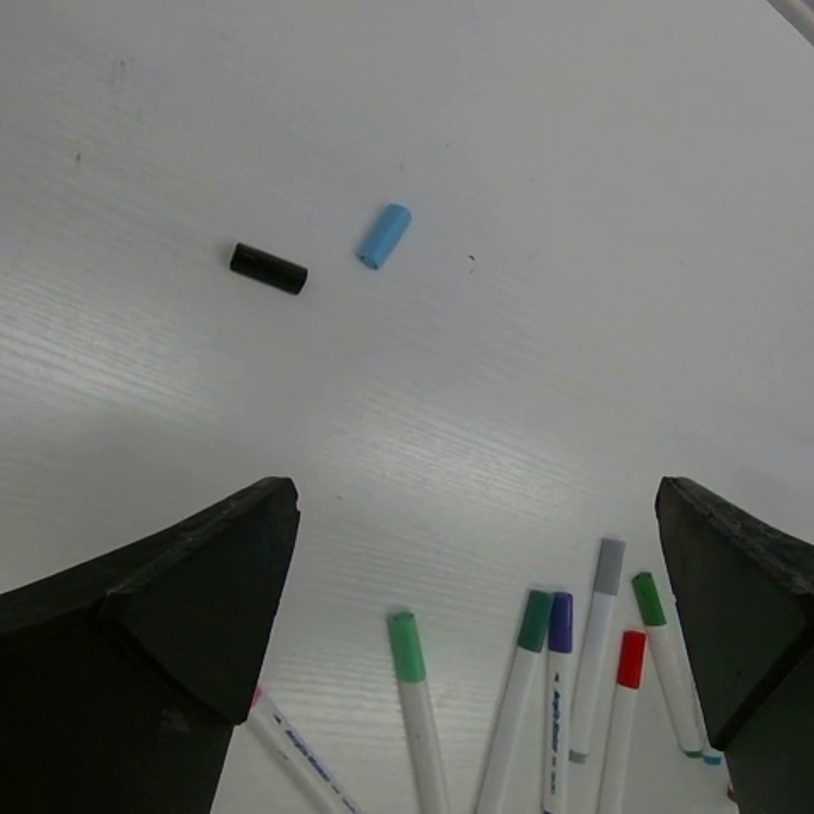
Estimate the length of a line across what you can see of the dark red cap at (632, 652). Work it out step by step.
Physical size ≈ 3.2 cm
Endpoints: (628, 688), (635, 631)
Size in pixels = √((635 − 628)² + (688 − 631)²) = 57 px
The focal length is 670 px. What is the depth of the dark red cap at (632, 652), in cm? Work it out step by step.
Distance = focal length × physical size ÷ size in pixels = 670 × 3.2 ÷ 57 = 37.6 cm
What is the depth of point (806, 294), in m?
0.465
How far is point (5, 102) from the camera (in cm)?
23.9
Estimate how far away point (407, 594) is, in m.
0.316
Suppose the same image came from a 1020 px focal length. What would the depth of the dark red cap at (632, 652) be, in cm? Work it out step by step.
Distance = focal length × physical size ÷ size in pixels = 1020 × 3.2 ÷ 57 = 57.3 cm
